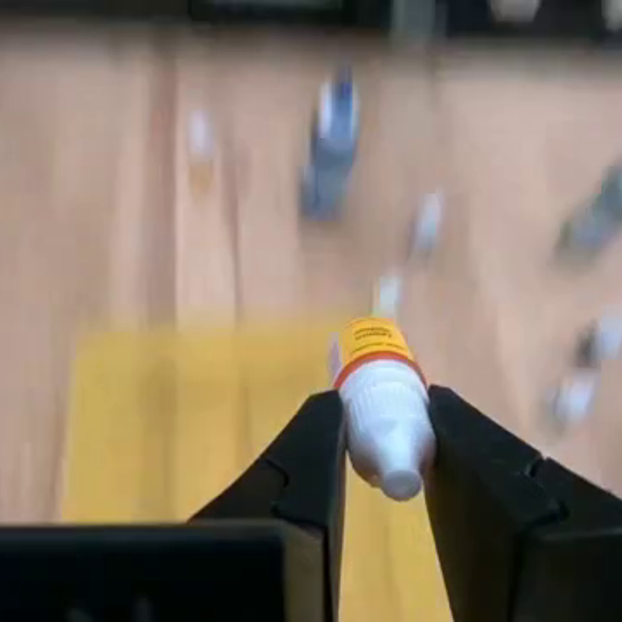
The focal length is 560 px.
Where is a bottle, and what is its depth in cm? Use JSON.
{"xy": [377, 372], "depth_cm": 10.1}
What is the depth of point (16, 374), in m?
0.352
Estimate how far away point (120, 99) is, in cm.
47.6
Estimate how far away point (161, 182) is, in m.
0.441
